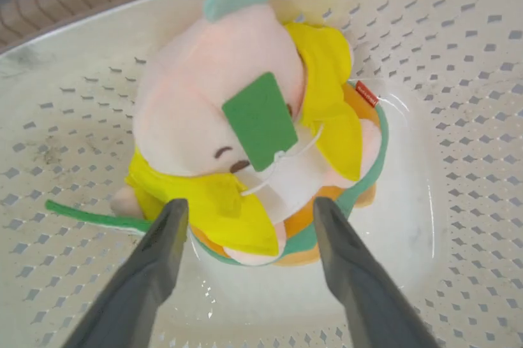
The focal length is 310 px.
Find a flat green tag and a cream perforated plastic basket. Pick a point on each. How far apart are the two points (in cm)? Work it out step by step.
Flat green tag: at (259, 122), depth ~ 11.1 cm
Cream perforated plastic basket: at (490, 157), depth ~ 18.8 cm
Offset in the image plane ~ 14.3 cm
Depth offset = 18.8 - 11.1 = 7.7 cm
Distance = sqrt(offset in the image plane**2 + depth offset**2) = sqrt(14.3**2 + 7.7**2) = 16.2 cm
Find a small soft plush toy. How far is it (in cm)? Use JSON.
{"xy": [210, 126], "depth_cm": 10.9}
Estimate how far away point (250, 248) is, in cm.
13.5
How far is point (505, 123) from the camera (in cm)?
17.0
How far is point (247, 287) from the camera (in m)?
0.27
